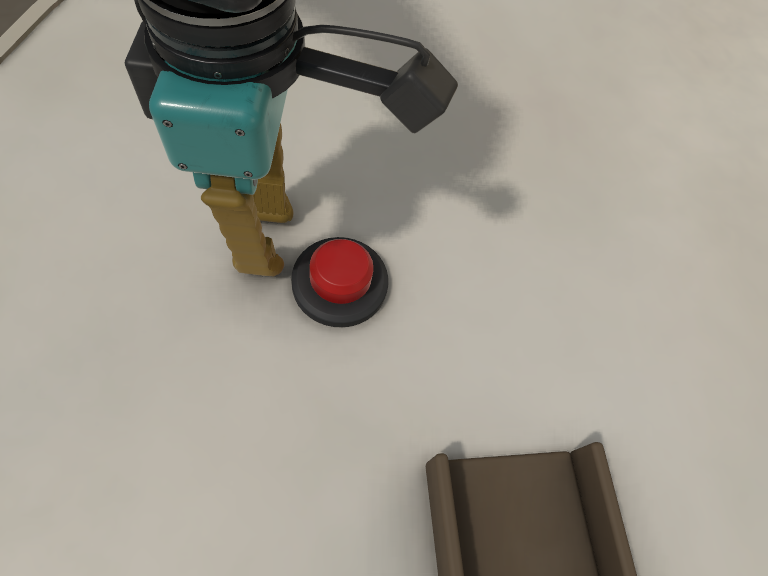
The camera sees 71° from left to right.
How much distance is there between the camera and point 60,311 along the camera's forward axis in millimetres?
359

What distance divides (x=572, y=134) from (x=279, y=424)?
1.185ft

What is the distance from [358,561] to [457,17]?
499mm

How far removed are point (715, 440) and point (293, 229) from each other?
33.8 centimetres

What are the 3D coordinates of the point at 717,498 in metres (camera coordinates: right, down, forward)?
(0.222, 0.140, 0.357)

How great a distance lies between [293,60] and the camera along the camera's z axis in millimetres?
236

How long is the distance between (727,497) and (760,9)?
564mm

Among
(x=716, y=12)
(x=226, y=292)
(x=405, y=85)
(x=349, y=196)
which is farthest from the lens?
(x=716, y=12)

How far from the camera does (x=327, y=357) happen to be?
368 mm

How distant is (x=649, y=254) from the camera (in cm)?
44.0

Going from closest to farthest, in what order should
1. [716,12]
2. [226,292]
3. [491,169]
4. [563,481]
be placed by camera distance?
[563,481]
[226,292]
[491,169]
[716,12]

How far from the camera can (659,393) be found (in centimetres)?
38.6

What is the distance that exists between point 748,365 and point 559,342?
0.148 metres

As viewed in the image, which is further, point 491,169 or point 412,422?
point 491,169

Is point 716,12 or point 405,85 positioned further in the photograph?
point 716,12

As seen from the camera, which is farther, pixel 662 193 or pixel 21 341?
pixel 662 193

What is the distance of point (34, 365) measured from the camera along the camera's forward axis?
34.2 centimetres

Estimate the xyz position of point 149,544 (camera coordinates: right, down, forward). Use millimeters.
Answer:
(-133, 146, 305)

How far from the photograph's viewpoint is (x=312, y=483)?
0.330 meters

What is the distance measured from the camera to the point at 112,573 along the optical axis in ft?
0.975

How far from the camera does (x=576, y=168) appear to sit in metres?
0.473

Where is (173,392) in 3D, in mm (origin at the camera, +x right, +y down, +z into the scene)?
(-135, 67, 345)

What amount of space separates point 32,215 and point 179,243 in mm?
107
